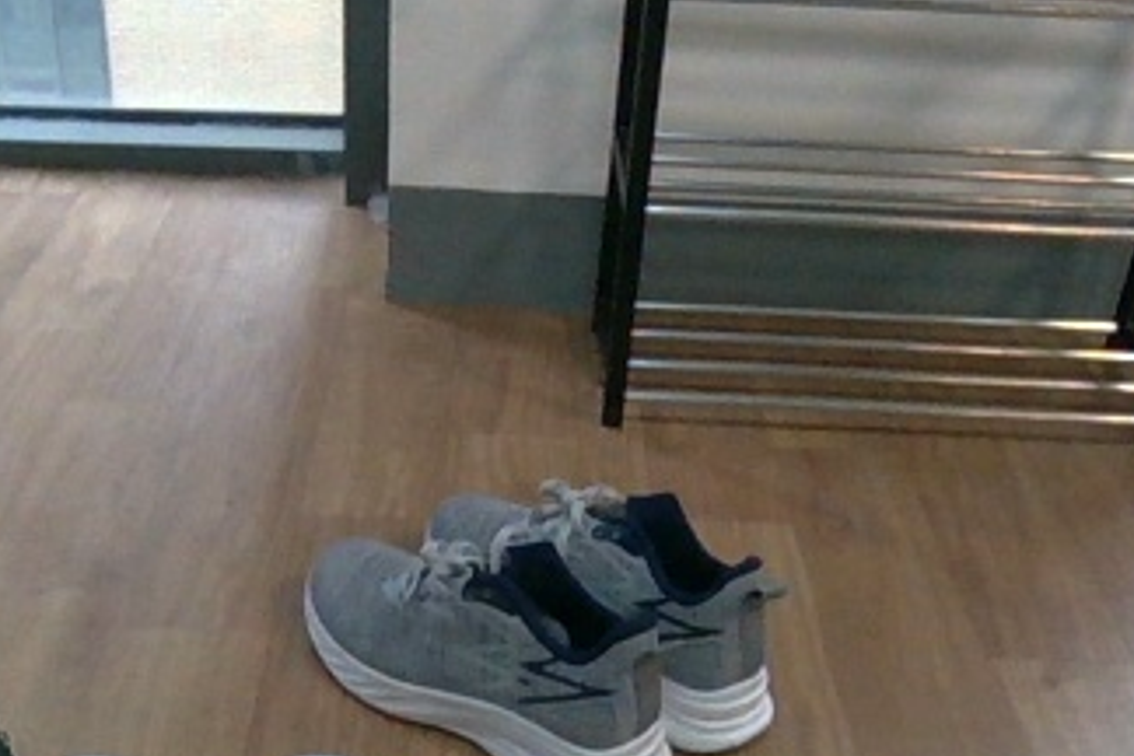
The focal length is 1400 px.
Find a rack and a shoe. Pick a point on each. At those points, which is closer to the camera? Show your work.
Rack: pixel (1093, 376), depth ≈ 124.8 cm
Shoe: pixel (502, 656), depth ≈ 80.1 cm
Comparison: 80.1 < 124.8
Closer to the camera: shoe
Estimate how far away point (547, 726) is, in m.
0.784
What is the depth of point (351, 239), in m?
1.532
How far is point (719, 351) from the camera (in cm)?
128.5
